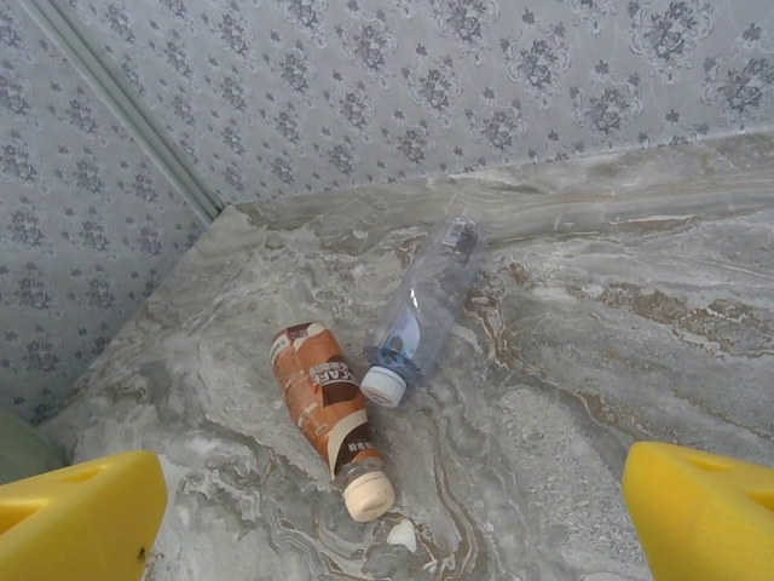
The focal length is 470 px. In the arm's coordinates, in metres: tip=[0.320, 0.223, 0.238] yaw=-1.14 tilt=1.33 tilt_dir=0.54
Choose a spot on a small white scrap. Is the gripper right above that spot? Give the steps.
Small white scrap: at (400, 534)
Going straight down, the gripper lands: below the picture
Error right in the picture ≈ -0.089 m
Error up in the picture ≈ 0.084 m
Picture right, in the arm's axes = (cos(yaw), sin(yaw)) = (cos(-1.14), sin(-1.14)) = (0.418, -0.909)
Picture up, in the arm's axes = (-sin(yaw), cos(yaw)) = (0.909, 0.418)
Move = error right × picture right + error up × picture up = -0.089 × (0.418, -0.909) + 0.084 × (0.909, 0.418) = (0.039, 0.116) m
New position = tip + move = (0.320, 0.223) + (0.039, 0.116) = (0.359, 0.339) m
Length of the move = √(0.039² + 0.116²) = 0.122 m
Lined up (within 0.02 m)? 0.122 ≥ 0.02, so no
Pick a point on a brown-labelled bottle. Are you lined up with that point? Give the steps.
Brown-labelled bottle: at (319, 393)
Going straight down, the gripper lands: below the picture
Error right in the picture ≈ -0.127 m
Error up in the picture ≈ 0.169 m
Picture right, in the arm's axes = (cos(yaw), sin(yaw)) = (cos(-1.14), sin(-1.14)) = (0.418, -0.909)
Picture up, in the arm's axes = (-sin(yaw), cos(yaw)) = (0.909, 0.418)
Move = error right × picture right + error up × picture up = -0.127 × (0.418, -0.909) + 0.169 × (0.909, 0.418) = (0.101, 0.186) m
New position = tip + move = (0.320, 0.223) + (0.101, 0.186) = (0.421, 0.409) m
Length of the move = √(0.101² + 0.186²) = 0.212 m
Lined up (within 0.02 m)? 0.212 ≥ 0.02, so no
